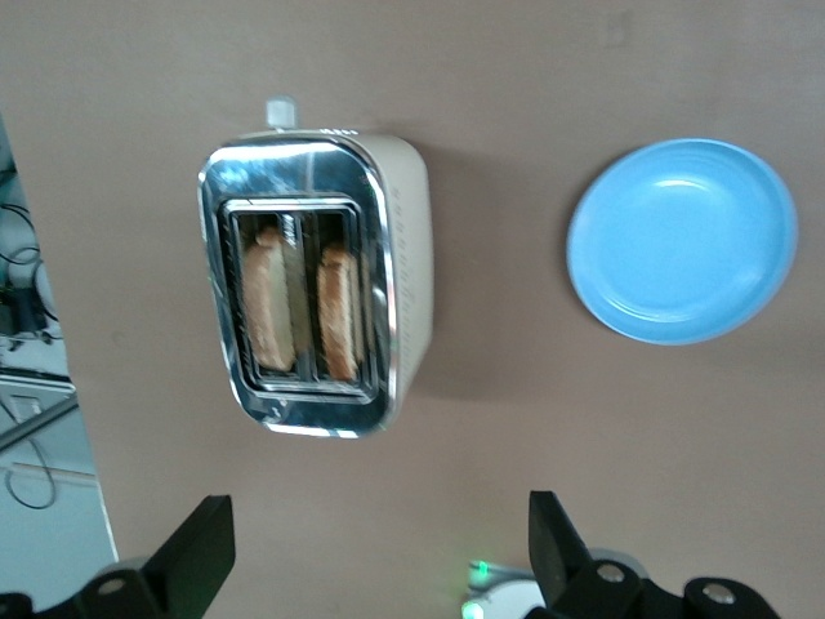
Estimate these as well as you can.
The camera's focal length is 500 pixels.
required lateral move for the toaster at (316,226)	left
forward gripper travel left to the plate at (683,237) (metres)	0.333
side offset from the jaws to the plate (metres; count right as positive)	+0.271
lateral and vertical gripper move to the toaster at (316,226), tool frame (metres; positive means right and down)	-0.067, -0.110
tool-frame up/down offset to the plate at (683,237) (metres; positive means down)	-0.109
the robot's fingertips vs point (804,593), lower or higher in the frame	higher
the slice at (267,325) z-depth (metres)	0.358
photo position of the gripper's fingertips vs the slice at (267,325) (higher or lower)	lower
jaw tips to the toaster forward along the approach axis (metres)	0.228
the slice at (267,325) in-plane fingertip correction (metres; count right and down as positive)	-0.097, -0.037
